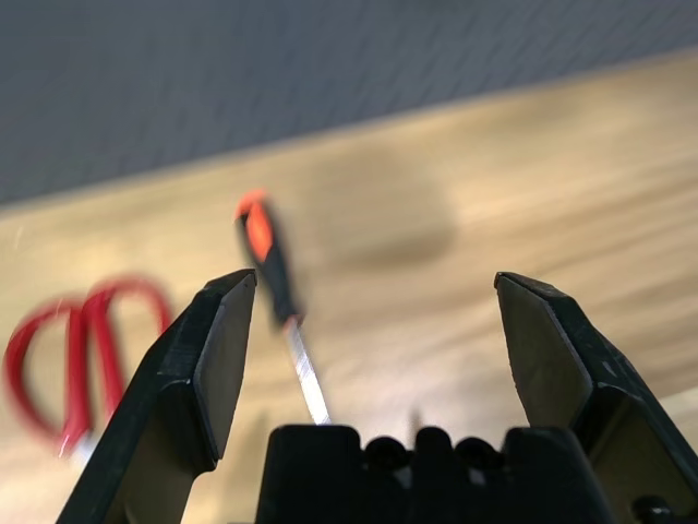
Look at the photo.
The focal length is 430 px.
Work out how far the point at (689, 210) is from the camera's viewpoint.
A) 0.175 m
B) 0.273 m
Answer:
B) 0.273 m
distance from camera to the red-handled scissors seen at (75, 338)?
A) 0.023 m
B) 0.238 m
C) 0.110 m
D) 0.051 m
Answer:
B) 0.238 m
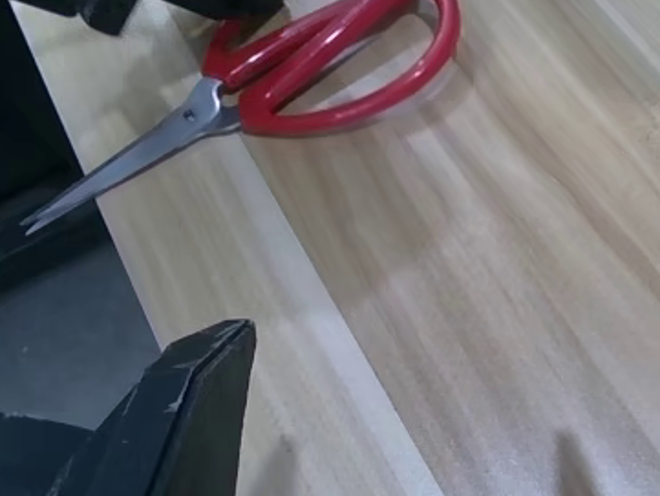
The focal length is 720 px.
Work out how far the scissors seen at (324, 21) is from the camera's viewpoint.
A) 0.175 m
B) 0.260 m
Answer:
B) 0.260 m
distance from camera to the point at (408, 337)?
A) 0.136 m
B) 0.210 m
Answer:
B) 0.210 m
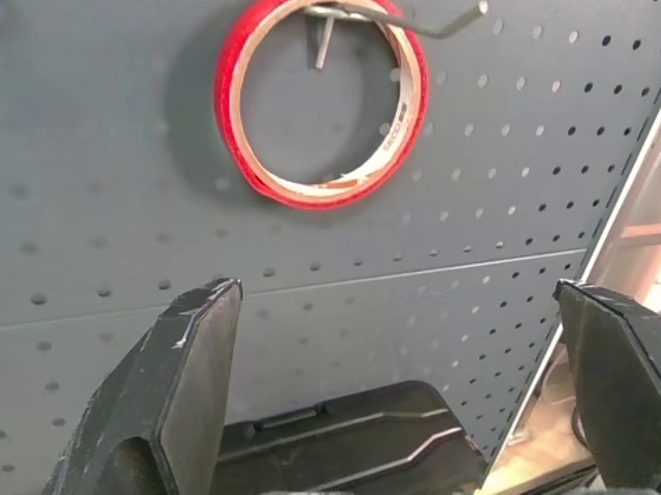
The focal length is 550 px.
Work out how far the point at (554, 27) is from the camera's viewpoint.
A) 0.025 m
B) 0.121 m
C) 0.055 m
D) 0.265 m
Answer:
D) 0.265 m
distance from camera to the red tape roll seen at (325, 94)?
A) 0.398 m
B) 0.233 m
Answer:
B) 0.233 m
